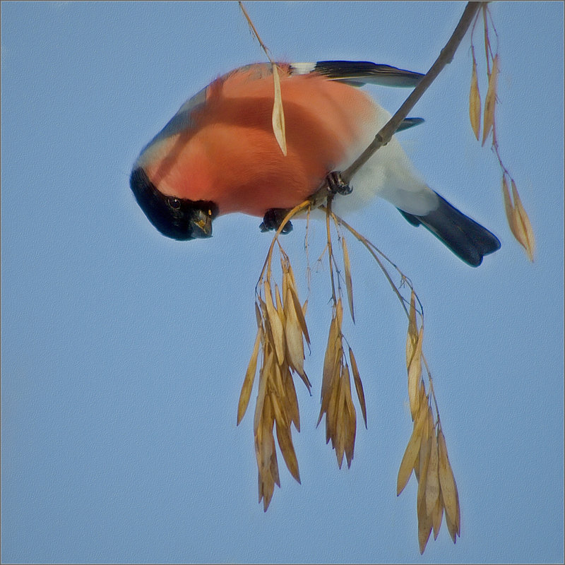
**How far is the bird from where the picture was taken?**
0.400 meters

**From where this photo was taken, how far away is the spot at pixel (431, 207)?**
0.468 meters

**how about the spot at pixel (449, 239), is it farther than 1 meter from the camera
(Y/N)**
N

